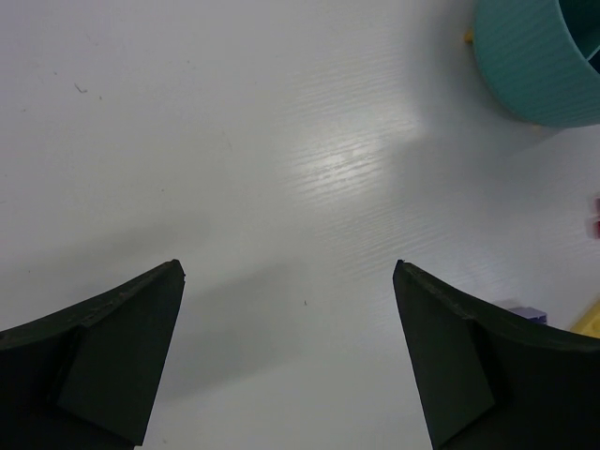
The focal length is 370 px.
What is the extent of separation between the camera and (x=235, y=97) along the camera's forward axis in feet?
0.870

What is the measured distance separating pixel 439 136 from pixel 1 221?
323 millimetres

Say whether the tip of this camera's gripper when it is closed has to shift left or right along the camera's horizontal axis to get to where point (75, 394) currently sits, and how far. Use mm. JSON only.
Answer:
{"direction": "left", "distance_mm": 43}

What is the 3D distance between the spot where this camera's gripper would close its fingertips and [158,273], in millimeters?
49

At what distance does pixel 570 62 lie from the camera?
0.203 m

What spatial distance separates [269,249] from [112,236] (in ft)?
0.367

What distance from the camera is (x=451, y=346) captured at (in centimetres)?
9.4

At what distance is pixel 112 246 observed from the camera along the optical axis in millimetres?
259

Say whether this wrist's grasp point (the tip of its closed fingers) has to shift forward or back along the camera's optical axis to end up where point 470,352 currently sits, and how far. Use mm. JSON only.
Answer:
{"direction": "back", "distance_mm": 65}

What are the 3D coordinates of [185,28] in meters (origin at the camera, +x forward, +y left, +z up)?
(0.258, 0.084, 0.140)

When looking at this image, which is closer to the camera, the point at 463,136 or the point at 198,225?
the point at 198,225

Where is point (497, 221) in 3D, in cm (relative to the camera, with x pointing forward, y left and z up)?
(29.7, -15.7, 0.3)

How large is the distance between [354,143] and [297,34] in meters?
0.091

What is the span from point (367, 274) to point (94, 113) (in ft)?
0.752

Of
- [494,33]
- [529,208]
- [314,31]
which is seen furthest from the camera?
[529,208]

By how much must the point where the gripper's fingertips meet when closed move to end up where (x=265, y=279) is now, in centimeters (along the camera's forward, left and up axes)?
(12.6, 2.1, -2.2)

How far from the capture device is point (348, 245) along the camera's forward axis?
281 mm

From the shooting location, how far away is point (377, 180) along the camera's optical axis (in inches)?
11.10

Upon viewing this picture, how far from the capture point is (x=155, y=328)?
0.401 feet

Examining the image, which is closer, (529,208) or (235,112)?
(235,112)

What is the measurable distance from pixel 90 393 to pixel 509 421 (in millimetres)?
91

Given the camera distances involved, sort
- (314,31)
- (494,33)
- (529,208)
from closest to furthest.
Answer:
1. (494,33)
2. (314,31)
3. (529,208)

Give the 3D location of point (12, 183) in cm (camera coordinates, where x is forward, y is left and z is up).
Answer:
(24.9, 19.9, 2.9)

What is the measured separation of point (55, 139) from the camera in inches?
9.88

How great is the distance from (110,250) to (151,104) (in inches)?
4.24

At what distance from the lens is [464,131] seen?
289mm

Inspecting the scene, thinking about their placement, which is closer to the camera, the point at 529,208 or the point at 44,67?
the point at 44,67
